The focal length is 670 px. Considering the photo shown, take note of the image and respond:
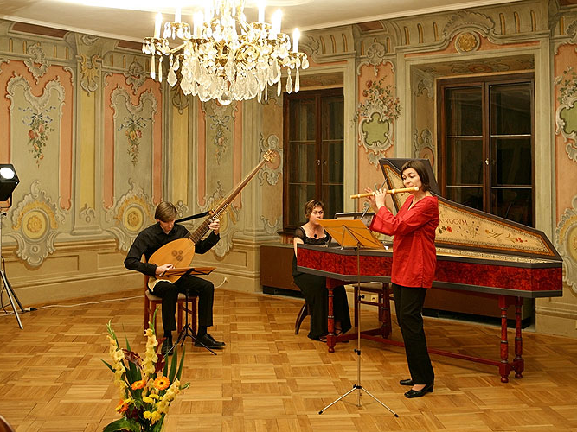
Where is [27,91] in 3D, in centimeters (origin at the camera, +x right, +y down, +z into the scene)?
(-289, -138, 744)

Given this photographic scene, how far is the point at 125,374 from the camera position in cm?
236

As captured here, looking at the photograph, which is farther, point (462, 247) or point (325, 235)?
point (325, 235)

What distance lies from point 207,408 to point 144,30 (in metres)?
4.64

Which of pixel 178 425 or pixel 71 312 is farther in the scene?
pixel 71 312

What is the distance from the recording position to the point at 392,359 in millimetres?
5217

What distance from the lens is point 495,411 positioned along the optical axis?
4.01 meters

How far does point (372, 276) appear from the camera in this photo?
4999 mm

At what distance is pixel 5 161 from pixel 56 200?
2.48 ft

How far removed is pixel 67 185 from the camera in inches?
310

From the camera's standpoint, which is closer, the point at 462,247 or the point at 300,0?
the point at 462,247

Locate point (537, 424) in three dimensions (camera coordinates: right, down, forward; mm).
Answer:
(1408, 1181, 3796)

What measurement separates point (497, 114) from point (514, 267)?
9.14 ft

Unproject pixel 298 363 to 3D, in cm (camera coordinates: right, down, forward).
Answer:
(8, 112, 510)

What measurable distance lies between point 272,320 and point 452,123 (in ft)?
9.28

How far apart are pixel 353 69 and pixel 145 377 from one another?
18.3 ft

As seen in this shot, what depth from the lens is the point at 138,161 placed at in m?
8.60

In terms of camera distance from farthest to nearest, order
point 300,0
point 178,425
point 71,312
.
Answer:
point 71,312 → point 300,0 → point 178,425

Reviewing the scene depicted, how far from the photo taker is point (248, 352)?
543 centimetres

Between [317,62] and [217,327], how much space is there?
3.20 metres

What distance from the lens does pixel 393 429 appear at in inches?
147

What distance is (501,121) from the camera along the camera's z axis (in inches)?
266

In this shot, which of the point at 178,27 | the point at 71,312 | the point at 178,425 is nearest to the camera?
the point at 178,425
